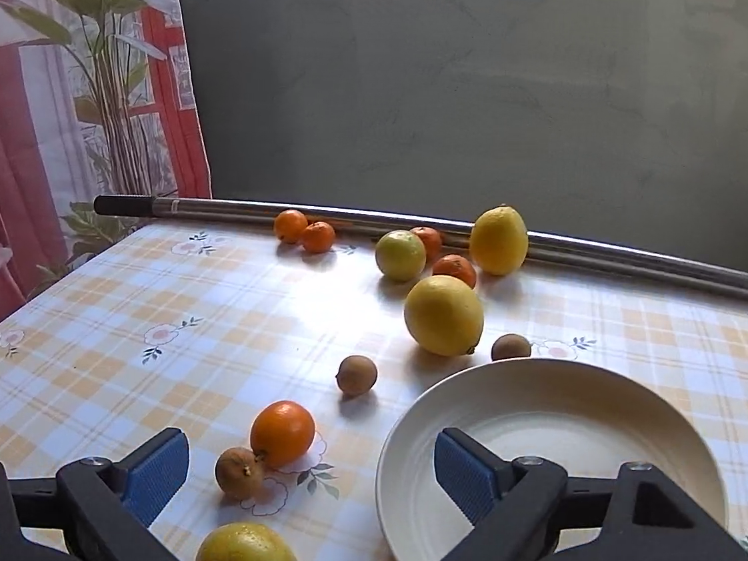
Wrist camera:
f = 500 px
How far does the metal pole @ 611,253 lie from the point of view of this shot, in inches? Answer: 16.7 inches
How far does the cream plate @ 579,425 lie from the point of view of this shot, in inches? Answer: 10.8 inches
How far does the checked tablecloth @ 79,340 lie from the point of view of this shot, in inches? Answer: 16.4 inches
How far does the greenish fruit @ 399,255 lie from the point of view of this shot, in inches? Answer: 17.2 inches
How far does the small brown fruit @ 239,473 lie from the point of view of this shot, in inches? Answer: 10.1 inches
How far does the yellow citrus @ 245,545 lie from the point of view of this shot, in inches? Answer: 7.6 inches
